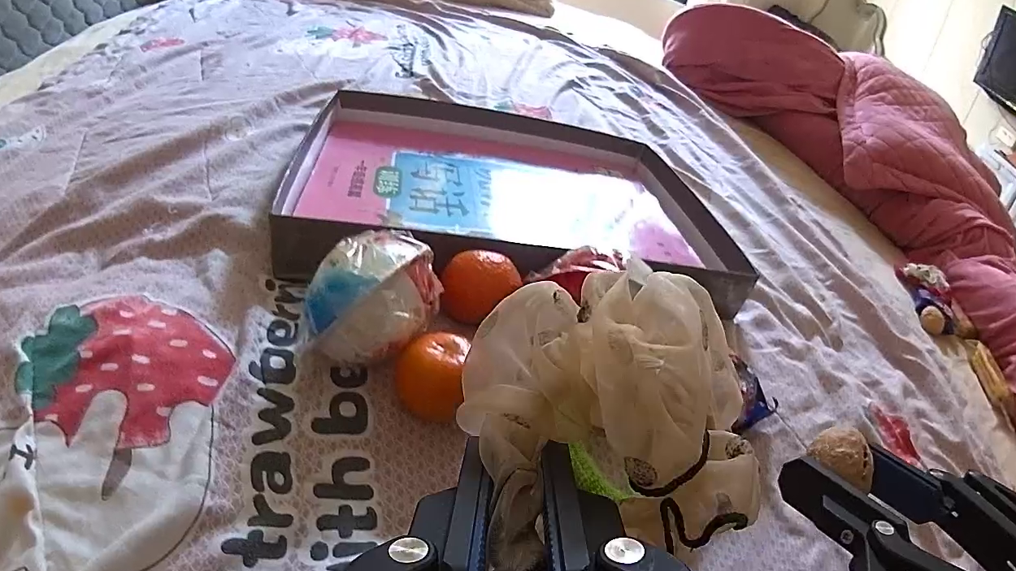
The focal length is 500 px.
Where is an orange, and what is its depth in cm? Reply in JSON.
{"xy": [428, 369], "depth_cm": 18.9}
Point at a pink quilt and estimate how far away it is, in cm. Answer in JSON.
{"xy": [857, 119], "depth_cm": 70.4}
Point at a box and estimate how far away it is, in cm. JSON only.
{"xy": [464, 178], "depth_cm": 37.0}
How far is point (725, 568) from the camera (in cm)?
18.3
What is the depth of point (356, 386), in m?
0.202
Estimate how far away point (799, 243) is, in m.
0.461
